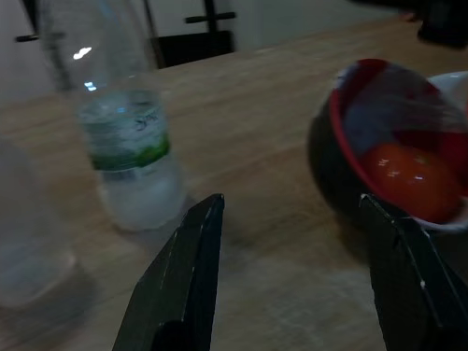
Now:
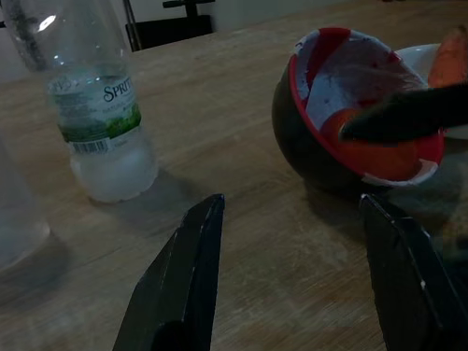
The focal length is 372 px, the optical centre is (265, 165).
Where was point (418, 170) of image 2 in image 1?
[462, 210]
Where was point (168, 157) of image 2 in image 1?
[194, 183]
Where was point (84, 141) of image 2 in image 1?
[114, 170]
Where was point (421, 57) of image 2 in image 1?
[457, 84]
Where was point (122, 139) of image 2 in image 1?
[152, 168]
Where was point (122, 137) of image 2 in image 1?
[152, 166]
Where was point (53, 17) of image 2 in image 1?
[89, 48]
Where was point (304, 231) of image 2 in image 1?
[339, 271]
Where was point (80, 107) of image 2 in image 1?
[111, 136]
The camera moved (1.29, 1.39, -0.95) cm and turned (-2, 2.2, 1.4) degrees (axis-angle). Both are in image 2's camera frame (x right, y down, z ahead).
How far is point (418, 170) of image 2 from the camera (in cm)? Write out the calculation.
In image 1: (462, 210)
Lens distortion: small
Without the rotation = (462, 210) rotated by (2, -2.2, -1.4) degrees = (444, 192)
Parallax in x = 444 - 418 = 26 px
Pixels from centre = 444 - 265 = 179 px
Depth = (focal length * move right - pixels from centre * move ahead) / parallax = (372 * 1.29 - 179 * (-0.95)) / 26 = (479.88 - (-170.05)) / 26 = 649.93 / 26 = 25.0 cm
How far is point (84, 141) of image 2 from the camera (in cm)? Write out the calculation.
In image 1: (114, 170)
Lens distortion: small
Without the rotation = (114, 170) rotated by (2, -2.2, -1.4) degrees = (97, 161)
Parallax in y = 161 - 141 = 20 px
Pixels from centre = 161 - 165 = -4 px
Depth = (focal length * move down - pixels from centre * move ahead) / parallax = (372 * 1.39 - (-4) * (-0.95)) / 20 = (517.08 - 3.8) / 20 = 513.28 / 20 = 25.7 cm
